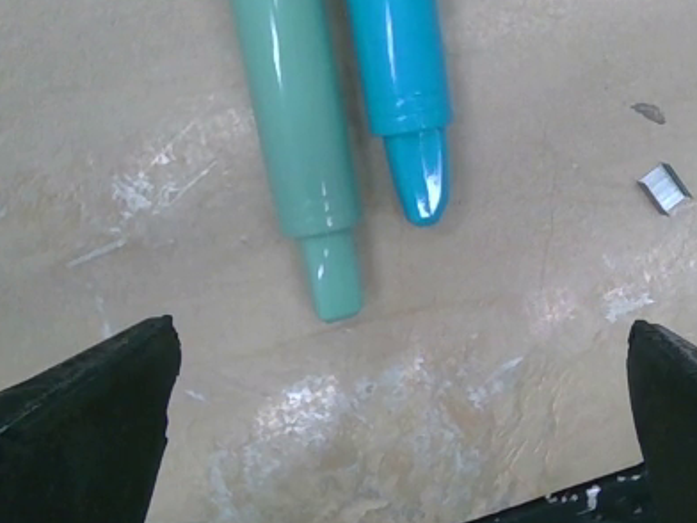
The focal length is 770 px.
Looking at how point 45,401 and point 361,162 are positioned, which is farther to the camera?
point 361,162

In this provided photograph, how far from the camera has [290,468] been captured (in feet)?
1.088

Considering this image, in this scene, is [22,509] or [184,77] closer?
[22,509]

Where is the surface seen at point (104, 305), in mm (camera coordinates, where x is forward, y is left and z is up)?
(324, 97, -17)

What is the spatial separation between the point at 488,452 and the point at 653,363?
8.12 inches

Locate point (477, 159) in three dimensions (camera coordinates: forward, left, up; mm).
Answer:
(299, -52, 41)

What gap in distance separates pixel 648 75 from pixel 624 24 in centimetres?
2.2

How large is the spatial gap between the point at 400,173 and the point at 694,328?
0.140 meters

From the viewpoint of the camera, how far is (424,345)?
31.6cm

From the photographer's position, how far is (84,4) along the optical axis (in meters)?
0.301

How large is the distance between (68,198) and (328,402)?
132 millimetres

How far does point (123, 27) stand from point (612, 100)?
0.193 metres

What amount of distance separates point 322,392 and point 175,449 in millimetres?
66

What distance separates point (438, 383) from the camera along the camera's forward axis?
319 millimetres

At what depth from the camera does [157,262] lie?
31.9 centimetres

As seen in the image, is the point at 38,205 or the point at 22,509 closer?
the point at 22,509

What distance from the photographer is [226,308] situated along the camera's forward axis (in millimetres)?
320

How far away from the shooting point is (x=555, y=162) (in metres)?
0.296

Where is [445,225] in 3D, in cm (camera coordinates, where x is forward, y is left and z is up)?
(30.5, -4.0, 1.5)

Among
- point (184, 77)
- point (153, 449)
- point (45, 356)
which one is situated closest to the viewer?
point (153, 449)

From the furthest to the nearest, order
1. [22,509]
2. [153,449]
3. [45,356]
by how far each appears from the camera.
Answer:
[45,356] > [153,449] > [22,509]

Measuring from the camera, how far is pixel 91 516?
0.117 meters

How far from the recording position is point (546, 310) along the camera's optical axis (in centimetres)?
30.8
